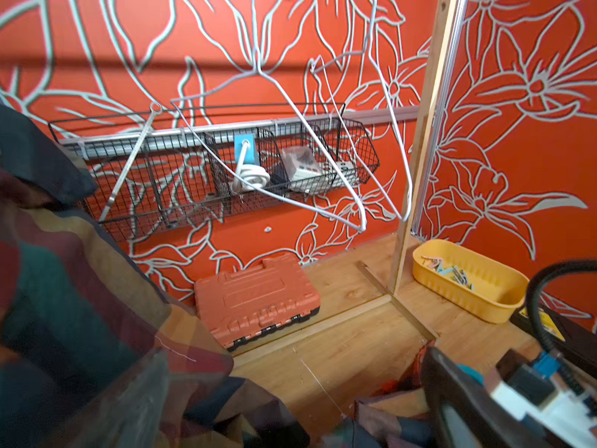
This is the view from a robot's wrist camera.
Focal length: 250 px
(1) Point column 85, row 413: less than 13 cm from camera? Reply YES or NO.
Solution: YES.
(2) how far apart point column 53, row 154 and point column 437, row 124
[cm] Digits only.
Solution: 90.9
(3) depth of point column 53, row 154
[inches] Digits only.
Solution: 7.1
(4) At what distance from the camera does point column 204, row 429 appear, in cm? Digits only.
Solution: 27.6
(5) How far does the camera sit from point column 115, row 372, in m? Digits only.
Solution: 0.214
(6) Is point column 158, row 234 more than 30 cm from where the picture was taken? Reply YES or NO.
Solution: YES.
